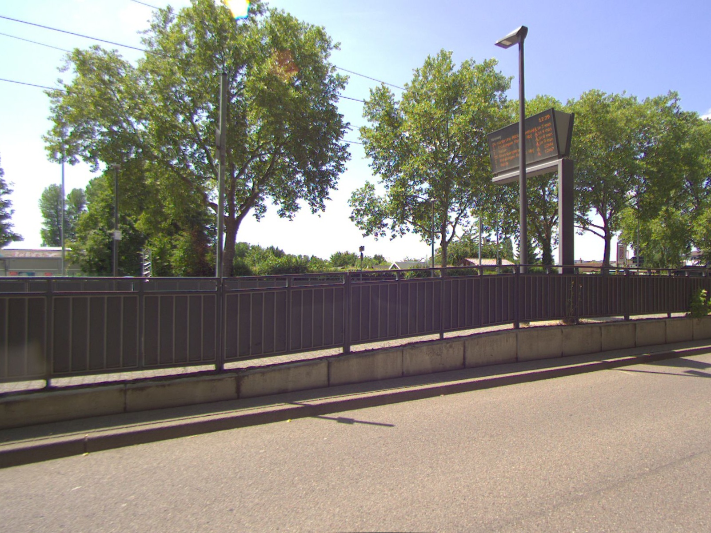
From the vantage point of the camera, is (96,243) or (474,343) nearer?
(474,343)

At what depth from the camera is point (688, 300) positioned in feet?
28.2

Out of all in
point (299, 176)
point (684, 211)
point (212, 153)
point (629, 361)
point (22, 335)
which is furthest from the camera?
point (684, 211)

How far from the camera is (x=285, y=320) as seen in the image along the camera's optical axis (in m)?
4.92

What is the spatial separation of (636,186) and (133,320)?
4719 cm

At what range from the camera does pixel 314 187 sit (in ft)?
106

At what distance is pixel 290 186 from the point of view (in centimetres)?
3036

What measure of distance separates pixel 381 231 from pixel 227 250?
12.0 metres

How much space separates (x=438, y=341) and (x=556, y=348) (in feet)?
7.61

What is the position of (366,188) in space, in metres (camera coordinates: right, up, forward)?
(0.92, 5.80, 34.12)

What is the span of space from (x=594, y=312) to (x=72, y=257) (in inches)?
2293

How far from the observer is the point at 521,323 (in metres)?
6.43

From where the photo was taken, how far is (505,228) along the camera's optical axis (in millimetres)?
41620

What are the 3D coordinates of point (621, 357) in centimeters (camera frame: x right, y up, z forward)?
(423, -139, 667)

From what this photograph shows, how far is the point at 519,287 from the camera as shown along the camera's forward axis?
6607 mm

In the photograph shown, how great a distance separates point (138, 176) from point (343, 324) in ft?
75.0

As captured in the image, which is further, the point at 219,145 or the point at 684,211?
the point at 684,211

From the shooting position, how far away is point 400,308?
222 inches

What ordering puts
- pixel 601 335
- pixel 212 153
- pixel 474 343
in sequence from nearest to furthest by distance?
pixel 212 153, pixel 474 343, pixel 601 335

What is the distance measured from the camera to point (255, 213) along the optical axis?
32.2 metres

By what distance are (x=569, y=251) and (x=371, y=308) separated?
4.05m

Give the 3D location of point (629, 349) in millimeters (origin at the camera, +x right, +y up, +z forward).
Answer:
(4500, -1307, 6877)

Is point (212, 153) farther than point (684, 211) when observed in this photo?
No
